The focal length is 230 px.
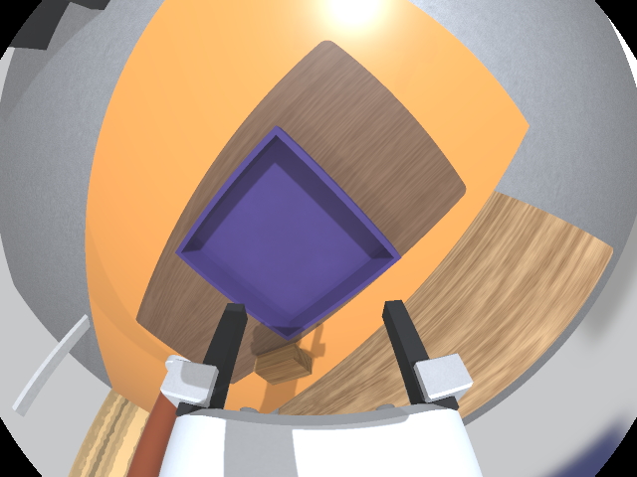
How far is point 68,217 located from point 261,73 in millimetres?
1973

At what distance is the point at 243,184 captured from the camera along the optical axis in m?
0.246

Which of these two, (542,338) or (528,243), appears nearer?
(542,338)

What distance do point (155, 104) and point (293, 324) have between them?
360 millimetres

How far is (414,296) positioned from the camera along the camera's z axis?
2.375 feet

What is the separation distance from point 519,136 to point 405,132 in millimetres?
197

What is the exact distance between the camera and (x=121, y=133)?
0.212 meters

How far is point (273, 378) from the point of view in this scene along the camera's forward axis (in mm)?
343

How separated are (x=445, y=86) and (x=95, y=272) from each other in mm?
673

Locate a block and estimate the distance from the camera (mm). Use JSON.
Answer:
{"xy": [283, 365], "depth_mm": 326}

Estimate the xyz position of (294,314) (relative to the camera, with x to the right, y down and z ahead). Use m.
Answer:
(-0.036, 0.112, 0.321)

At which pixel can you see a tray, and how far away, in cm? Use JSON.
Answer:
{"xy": [286, 238], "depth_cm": 27.4}

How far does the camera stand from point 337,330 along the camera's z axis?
0.339 metres

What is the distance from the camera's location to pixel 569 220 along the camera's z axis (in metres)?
0.992

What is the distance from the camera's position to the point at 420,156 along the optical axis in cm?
23.7

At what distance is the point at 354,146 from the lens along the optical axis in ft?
0.769

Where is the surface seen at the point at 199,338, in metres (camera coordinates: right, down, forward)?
(-0.221, 0.185, 0.354)

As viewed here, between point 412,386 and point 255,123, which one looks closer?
point 412,386

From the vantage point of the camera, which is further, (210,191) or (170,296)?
(170,296)
